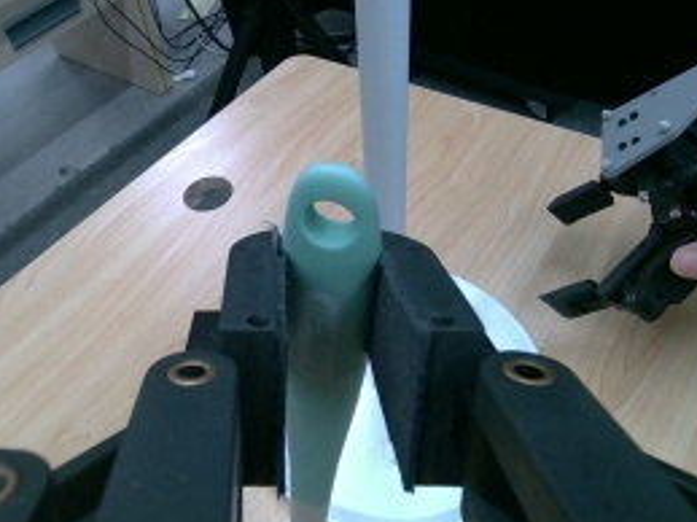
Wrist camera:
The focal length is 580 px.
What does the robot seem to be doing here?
It seems to be holding a green utensil by its handle over a table.
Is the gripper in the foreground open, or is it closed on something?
closed on an object
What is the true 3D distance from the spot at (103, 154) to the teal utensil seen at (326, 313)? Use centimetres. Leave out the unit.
169.0
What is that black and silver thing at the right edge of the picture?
another robotic gripper
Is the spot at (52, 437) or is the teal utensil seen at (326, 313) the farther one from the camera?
spot at (52, 437)
